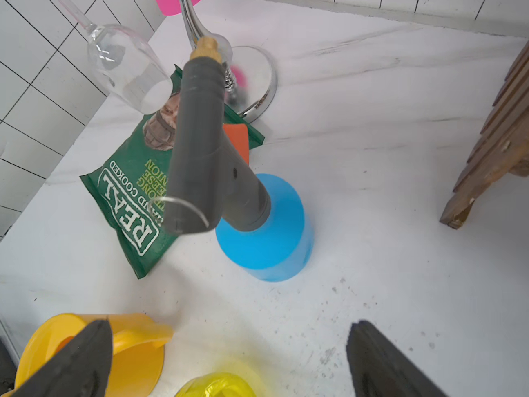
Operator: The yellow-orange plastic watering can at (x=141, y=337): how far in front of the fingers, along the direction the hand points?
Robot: 113 mm
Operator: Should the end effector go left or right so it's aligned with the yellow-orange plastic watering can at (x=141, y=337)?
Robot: left
